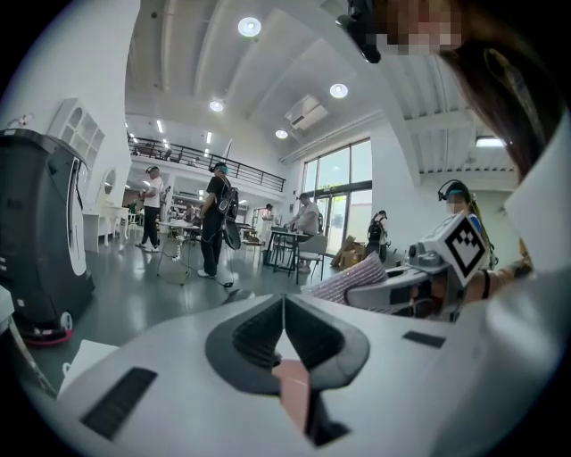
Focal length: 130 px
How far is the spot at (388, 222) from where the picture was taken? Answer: The depth is 300 cm.
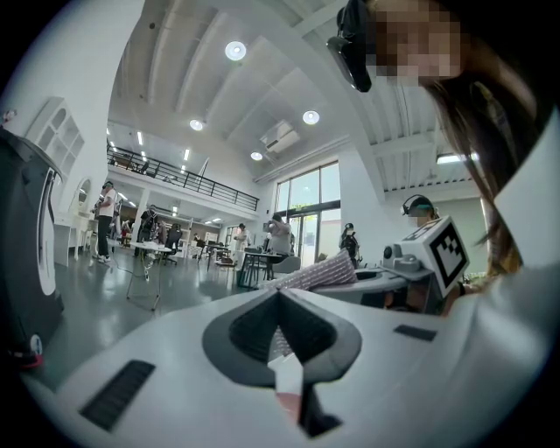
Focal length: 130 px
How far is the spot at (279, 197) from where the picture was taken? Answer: The depth is 670 cm.
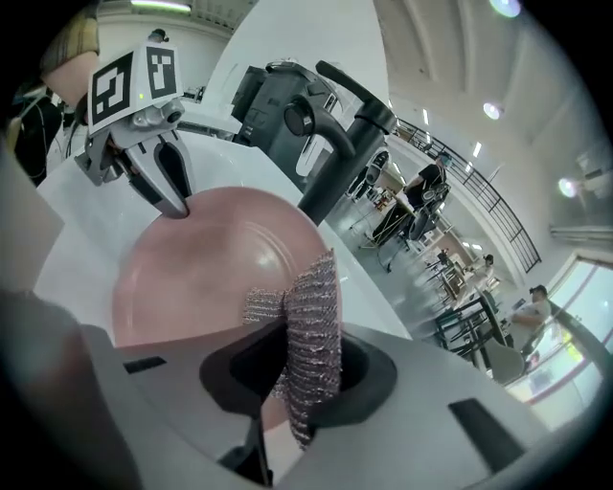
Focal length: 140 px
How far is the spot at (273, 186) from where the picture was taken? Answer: The depth is 28 cm.
